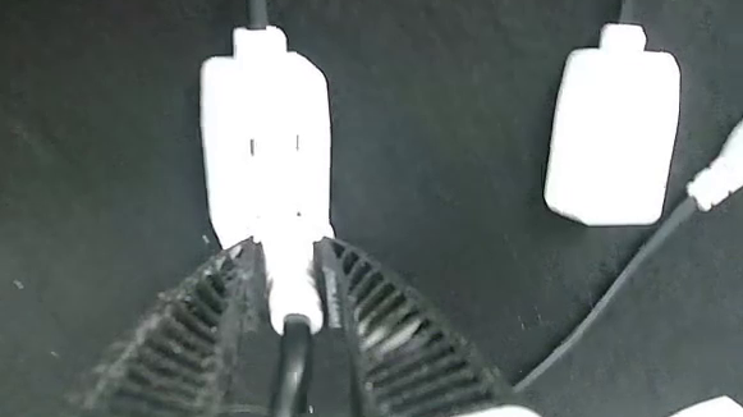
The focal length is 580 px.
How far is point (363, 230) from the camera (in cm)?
17.7
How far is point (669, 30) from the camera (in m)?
0.180
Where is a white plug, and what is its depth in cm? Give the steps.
Location: (617, 104)
Endpoints: (598, 224), (632, 24)
Size in the image = √((632 - 598)² + (224 - 24)²) = 203 px
Actual size ≈ 5.9 cm
Depth = focal length · actual size / size in the image = 580 · 5.9 / 203 = 16.9 cm
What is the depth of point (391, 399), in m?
0.087
